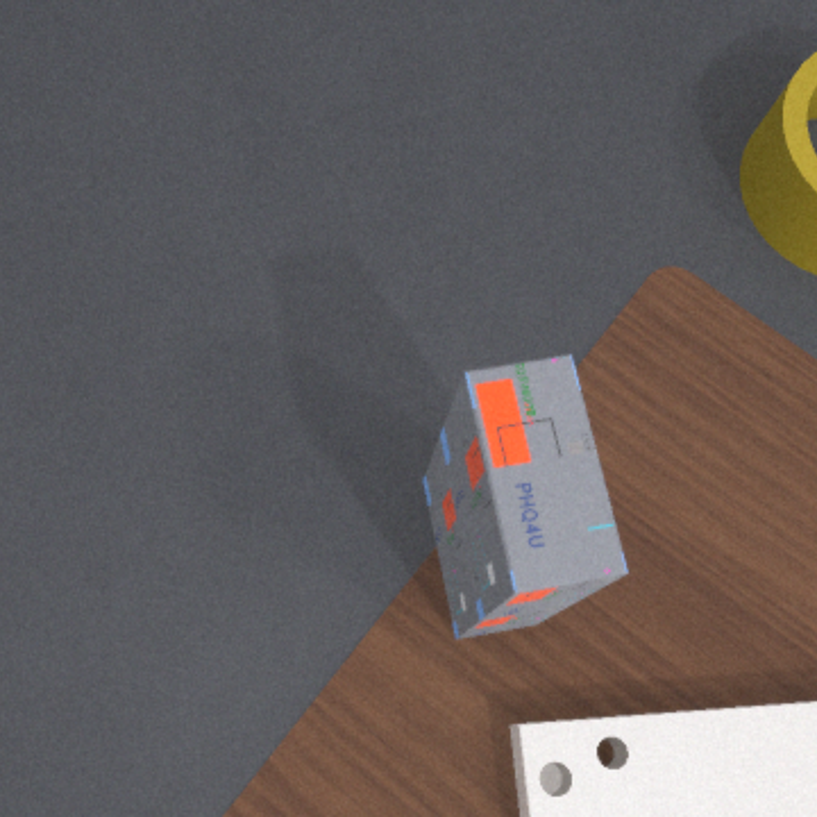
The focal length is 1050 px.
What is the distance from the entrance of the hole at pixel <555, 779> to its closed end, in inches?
0.7 inches
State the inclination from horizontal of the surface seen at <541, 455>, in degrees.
0°
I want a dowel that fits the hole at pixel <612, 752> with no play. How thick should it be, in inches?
0.5 inches
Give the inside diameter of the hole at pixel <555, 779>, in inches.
0.5 inches
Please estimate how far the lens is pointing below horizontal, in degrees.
72°
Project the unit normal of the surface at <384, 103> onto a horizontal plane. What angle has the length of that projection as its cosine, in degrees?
90°
